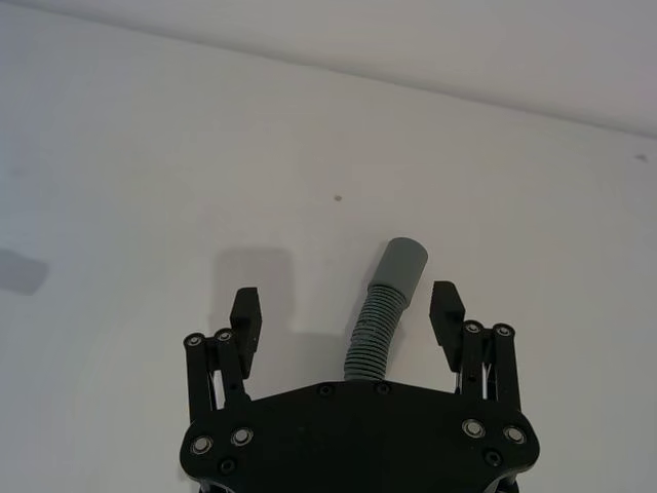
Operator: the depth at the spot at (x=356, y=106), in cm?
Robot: 35.1 centimeters
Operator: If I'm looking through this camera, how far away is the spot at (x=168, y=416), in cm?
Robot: 20.9 centimeters
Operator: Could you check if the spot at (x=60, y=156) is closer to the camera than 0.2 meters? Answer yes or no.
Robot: no
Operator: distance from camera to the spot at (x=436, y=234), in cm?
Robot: 26.6 centimeters
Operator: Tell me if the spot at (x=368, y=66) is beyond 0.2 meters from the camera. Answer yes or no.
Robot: yes
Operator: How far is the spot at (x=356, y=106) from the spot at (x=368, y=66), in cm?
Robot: 5.3 centimeters
